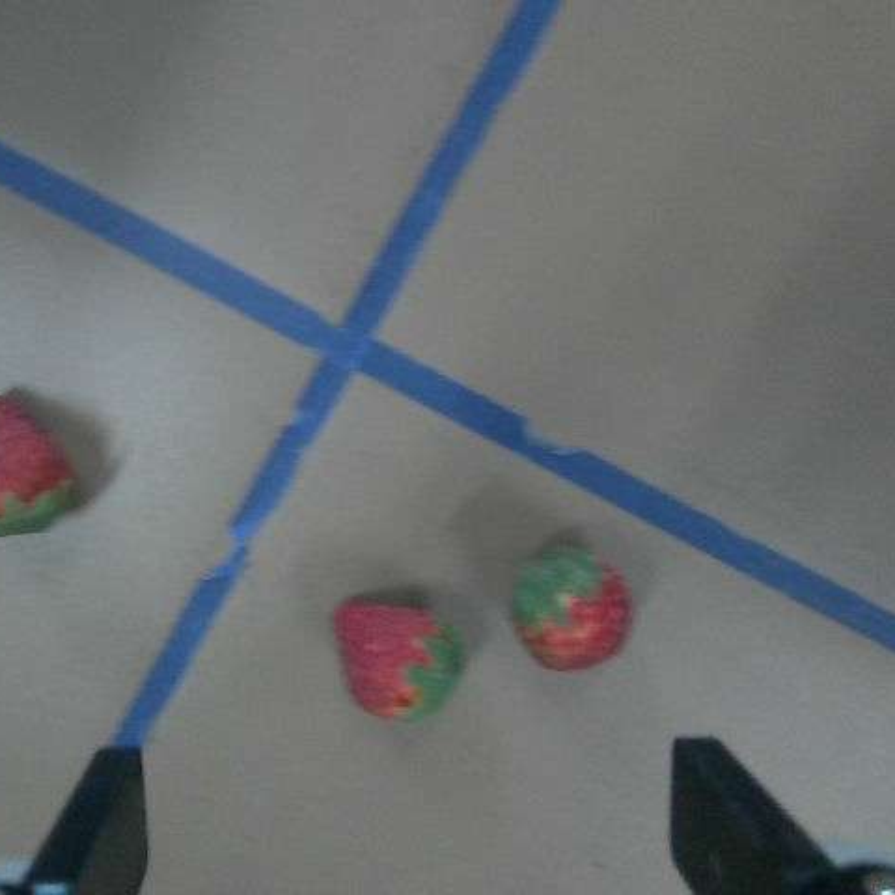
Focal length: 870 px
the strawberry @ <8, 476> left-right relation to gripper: left
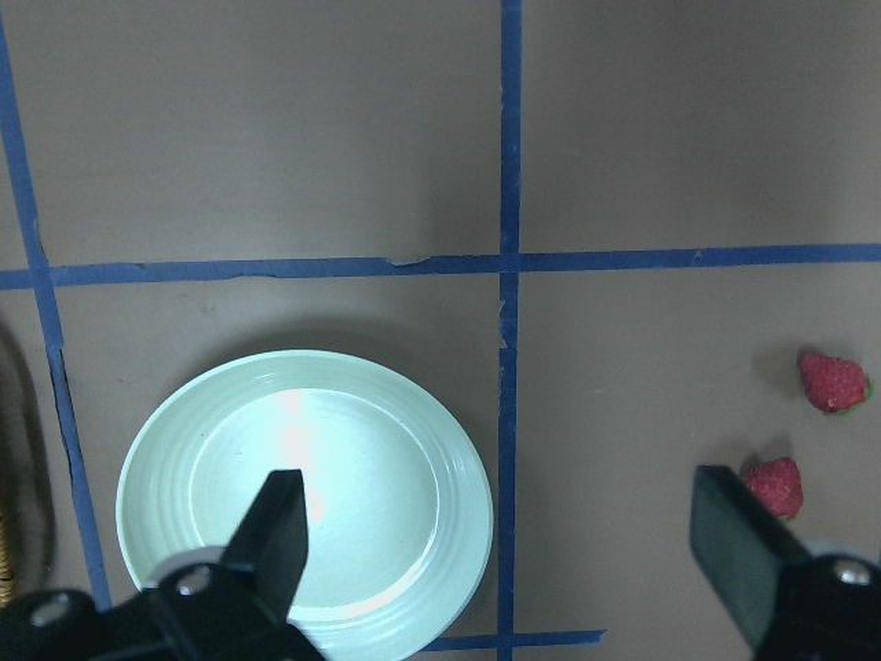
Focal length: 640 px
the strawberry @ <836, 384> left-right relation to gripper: right
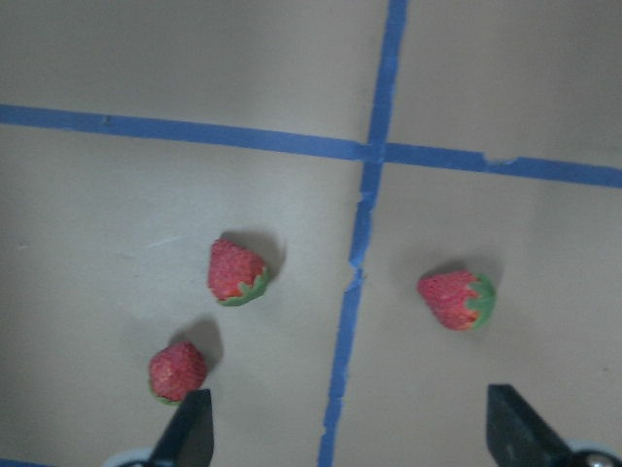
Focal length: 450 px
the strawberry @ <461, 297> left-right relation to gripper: right
